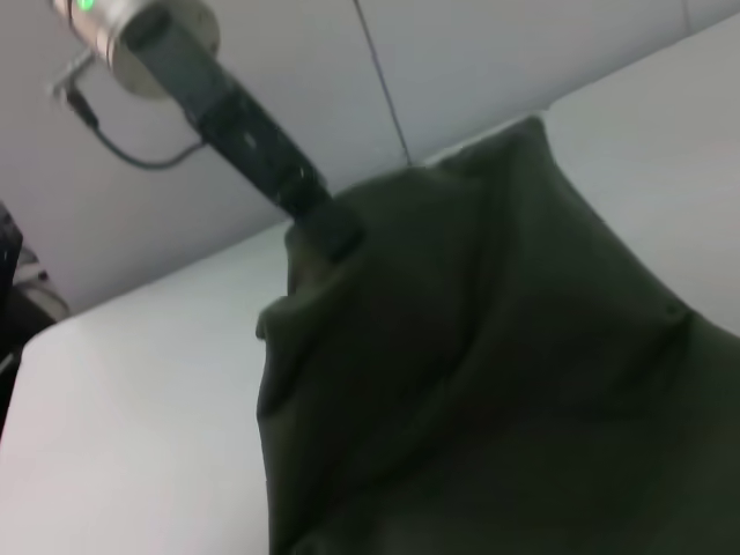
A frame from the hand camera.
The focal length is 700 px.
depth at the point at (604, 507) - 28.3 cm
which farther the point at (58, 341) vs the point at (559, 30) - the point at (559, 30)
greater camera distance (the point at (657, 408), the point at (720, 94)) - the point at (720, 94)
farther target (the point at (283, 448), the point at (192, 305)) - the point at (192, 305)
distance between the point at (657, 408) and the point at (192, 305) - 42.4 cm
